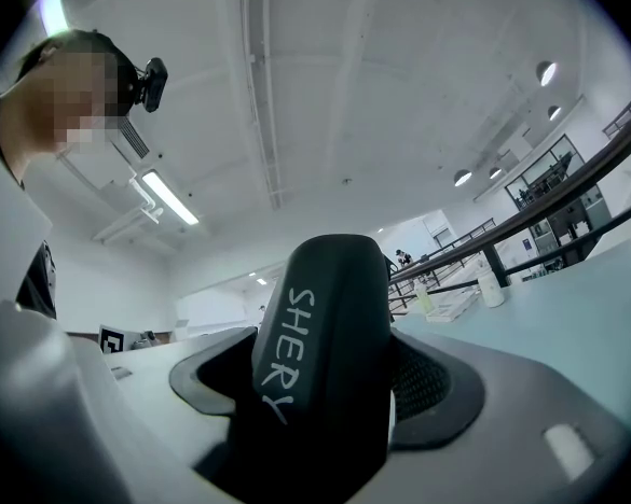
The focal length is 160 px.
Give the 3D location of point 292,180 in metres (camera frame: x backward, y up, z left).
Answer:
(-3.444, 1.602, 0.511)

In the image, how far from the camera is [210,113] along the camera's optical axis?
5.021ft

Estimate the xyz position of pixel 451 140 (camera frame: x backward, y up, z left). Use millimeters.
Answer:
(-3306, 3217, -3933)

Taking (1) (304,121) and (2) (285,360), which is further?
(1) (304,121)

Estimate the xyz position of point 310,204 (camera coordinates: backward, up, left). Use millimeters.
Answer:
(-3956, 1194, 137)

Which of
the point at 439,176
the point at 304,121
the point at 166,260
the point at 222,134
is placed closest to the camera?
the point at 222,134

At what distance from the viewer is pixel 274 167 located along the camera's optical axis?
9.183 ft

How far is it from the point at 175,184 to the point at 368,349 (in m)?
3.387

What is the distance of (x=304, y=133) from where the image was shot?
2.473 meters

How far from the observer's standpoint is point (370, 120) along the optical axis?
2567mm

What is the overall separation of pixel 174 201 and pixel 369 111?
3.608m

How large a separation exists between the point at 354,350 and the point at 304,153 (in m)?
3.432

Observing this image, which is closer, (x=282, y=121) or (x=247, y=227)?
(x=282, y=121)

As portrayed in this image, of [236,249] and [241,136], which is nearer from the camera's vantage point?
[241,136]

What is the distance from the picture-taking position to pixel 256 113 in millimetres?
1672

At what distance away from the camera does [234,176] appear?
2622 mm

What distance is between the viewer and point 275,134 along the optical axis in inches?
83.30

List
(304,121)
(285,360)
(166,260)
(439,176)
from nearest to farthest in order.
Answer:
1. (285,360)
2. (304,121)
3. (166,260)
4. (439,176)

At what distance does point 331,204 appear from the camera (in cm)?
402.7

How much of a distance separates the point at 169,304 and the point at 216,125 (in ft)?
12.490

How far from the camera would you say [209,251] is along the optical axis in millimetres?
3439

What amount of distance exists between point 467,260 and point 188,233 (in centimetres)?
823.5

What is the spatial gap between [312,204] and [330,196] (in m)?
0.539
